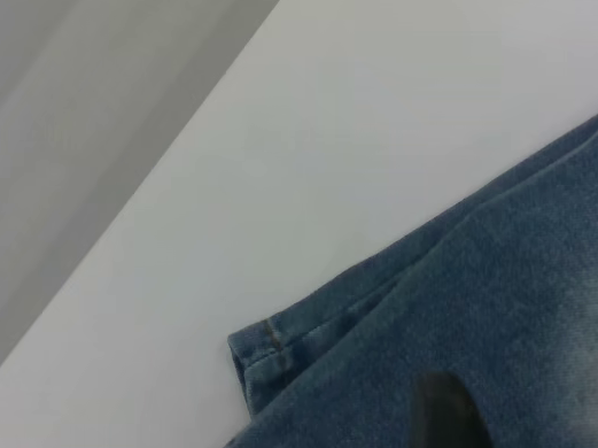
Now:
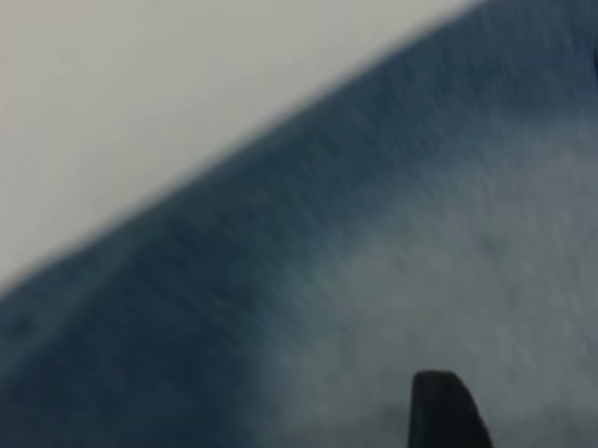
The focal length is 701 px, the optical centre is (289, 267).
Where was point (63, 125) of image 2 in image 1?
[361, 149]
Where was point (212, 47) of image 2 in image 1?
[490, 76]
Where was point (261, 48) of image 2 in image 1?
[536, 74]
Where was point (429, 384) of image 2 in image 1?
on the gripper
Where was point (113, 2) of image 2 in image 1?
[398, 42]
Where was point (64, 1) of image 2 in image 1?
[357, 44]
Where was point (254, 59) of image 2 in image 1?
[530, 84]
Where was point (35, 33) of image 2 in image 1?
[333, 73]
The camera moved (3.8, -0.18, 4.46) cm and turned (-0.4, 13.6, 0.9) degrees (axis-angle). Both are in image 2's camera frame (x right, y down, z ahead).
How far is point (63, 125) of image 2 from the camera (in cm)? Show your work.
Match in image 1: (361, 149)
Lens distortion: small
With the camera's turn undone = (361, 149) rotated by (0.4, -13.6, -0.9) degrees = (192, 144)
Disparity in x = 192 - 63 = 129 px
Pixels from centre = 192 - 289 = -97 px
Depth = (focal length · move right - pixels from centre · move ahead) / disparity = (701 · 3.8 - (-97) · 4.46) / 129 = (2663.8 - (-432.62)) / 129 = 3096.42 / 129 = 24.0 cm
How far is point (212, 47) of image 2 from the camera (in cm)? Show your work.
Match in image 1: (490, 76)
Lens distortion: small
With the camera's turn undone = (490, 76) rotated by (0.4, -13.6, -0.9) degrees = (316, 76)
Disparity in x = 316 - 212 = 104 px
Pixels from centre = 316 - 289 = 27 px
Depth = (focal length · move right - pixels from centre · move ahead) / disparity = (701 · 3.8 - 27 · 4.46) / 104 = (2663.8 - 120.42) / 104 = 2543.38 / 104 = 24.5 cm
